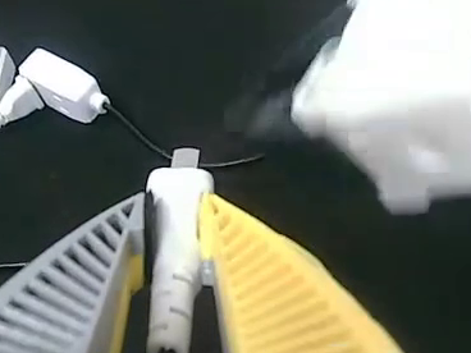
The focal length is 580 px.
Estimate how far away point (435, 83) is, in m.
0.13
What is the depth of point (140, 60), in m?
0.39
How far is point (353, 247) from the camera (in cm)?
28.4
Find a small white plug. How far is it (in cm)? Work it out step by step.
Location: (65, 86)
Edges: (22, 64), (104, 109)
Size in the image = √((104 - 22)² + (109 - 64)²) = 94 px
Real size ≈ 5.9 cm
Depth = focal length × real size / size in the image = 580 × 5.9 / 94 = 36.4 cm
